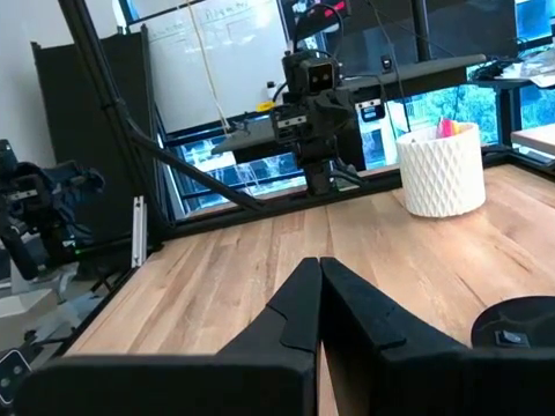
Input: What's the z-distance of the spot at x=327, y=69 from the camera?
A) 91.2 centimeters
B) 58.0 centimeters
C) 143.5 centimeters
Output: B
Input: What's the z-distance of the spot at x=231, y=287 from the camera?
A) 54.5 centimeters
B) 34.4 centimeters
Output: A
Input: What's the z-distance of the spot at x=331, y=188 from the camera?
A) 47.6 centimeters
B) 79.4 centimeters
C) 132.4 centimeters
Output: B
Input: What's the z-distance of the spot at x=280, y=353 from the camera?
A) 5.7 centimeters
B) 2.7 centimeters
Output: A
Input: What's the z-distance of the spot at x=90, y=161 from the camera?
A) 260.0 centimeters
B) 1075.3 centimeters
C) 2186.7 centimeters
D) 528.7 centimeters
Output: A
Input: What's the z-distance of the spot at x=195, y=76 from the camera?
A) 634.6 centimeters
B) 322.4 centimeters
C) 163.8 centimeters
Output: B
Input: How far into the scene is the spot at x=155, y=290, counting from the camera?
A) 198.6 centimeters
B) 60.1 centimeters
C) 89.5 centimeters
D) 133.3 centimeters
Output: B
